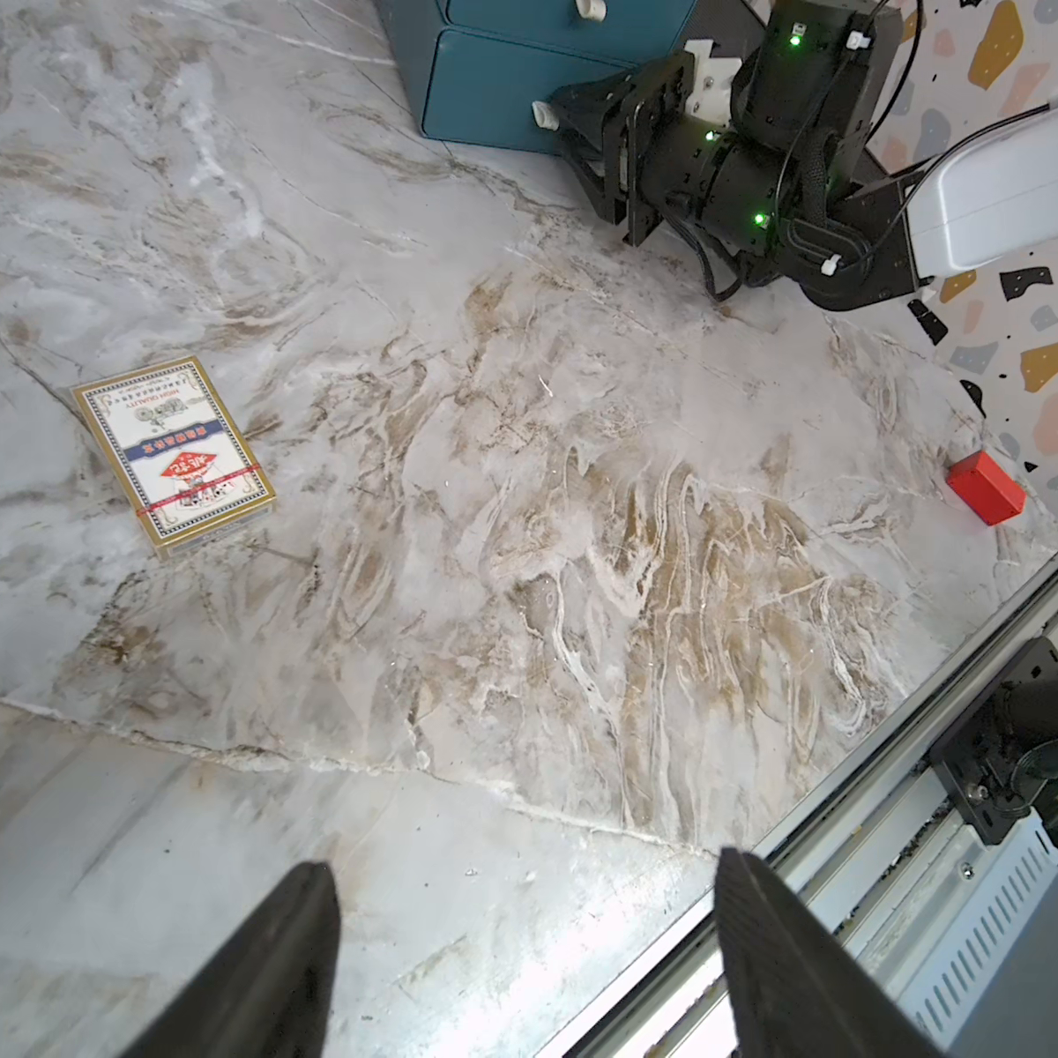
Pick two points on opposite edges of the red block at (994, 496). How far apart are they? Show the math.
True span ≈ 6.6 cm
Opposite edges: (960, 462), (1014, 516)
Apparent span = sqrt((1014 - 960)^2 + (516 - 462)^2) = 76 px
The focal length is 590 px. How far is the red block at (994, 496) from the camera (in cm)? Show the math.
Depth = focal length * true span / apparent span = 590 * 6.6 / 76 = 51.2 cm
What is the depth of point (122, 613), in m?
0.273
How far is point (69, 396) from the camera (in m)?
0.298
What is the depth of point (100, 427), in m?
0.281
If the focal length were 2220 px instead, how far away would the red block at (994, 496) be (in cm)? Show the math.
Depth = focal length * true span / apparent span = 2220 * 6.6 / 76 = 192.8 cm
